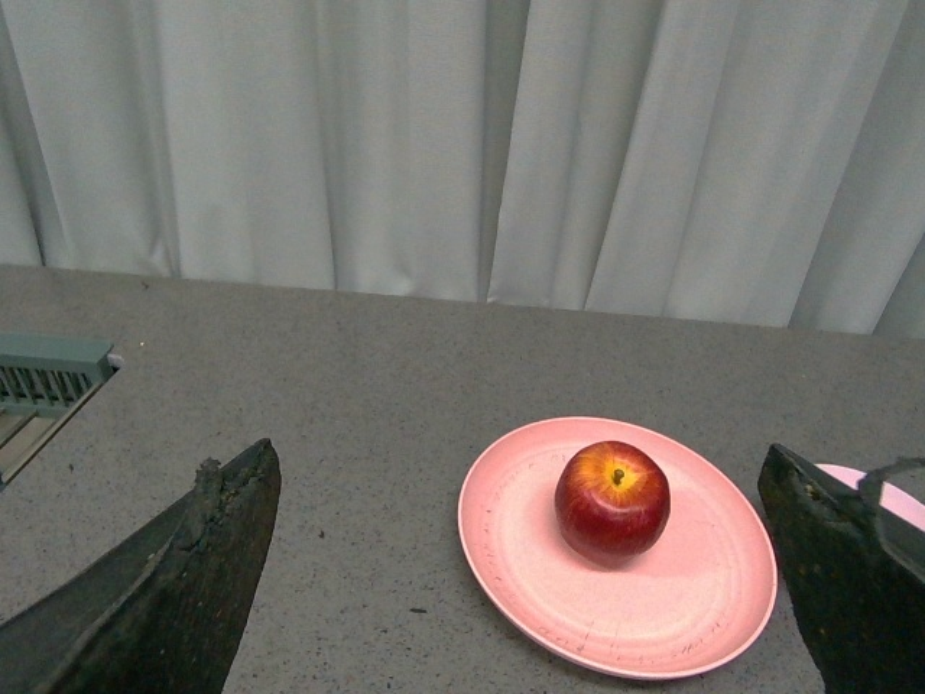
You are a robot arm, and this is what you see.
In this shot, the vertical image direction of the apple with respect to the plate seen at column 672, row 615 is up.
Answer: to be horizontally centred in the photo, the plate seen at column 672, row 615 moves left.
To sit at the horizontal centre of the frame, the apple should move left.
